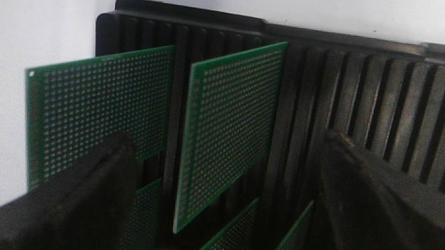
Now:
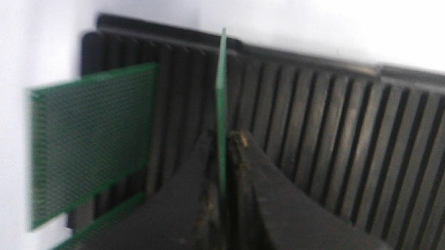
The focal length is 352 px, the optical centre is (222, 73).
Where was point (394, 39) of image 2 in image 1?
[441, 14]
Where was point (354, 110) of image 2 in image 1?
[392, 94]
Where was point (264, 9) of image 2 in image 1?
out of view
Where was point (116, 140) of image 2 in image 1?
[127, 124]
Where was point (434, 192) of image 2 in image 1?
out of view
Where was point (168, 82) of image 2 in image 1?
[184, 65]
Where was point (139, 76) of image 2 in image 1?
[150, 57]
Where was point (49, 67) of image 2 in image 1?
[70, 53]
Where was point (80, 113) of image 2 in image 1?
[84, 93]
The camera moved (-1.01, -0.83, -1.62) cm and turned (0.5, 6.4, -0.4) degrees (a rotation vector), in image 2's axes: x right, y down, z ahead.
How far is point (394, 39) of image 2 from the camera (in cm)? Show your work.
Match in image 1: (441, 14)
Lens distortion: small
Corrected for the turn = (441, 14) rotated by (-0.5, -6.4, 0.4) degrees = (390, 22)
Disparity in y = 22 − 39 = -17 px
Pixels from centre = 22 − 73 = -51 px
Depth = (focal length × move down − pixels from centre × move ahead) ÷ disparity = (352 × (-0.83) − (-51) × (-1.62)) ÷ (-17) = (-292.16 − 82.62) ÷ (-17) = -374.78 ÷ (-17) = 22.0 cm
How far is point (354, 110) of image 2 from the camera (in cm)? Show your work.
Match in image 1: (392, 94)
Lens distortion: small
Corrected for the turn = (392, 94) rotated by (-0.5, -6.4, 0.4) degrees = (346, 97)
Disparity in y = 97 − 110 = -13 px
Pixels from centre = 97 − 73 = 24 px
Depth = (focal length × move down − pixels from centre × move ahead) ÷ disparity = (352 × (-0.83) − 24 × (-1.62)) ÷ (-13) = (-292.16 − (-38.88)) ÷ (-13) = -253.28 ÷ (-13) = 19.5 cm
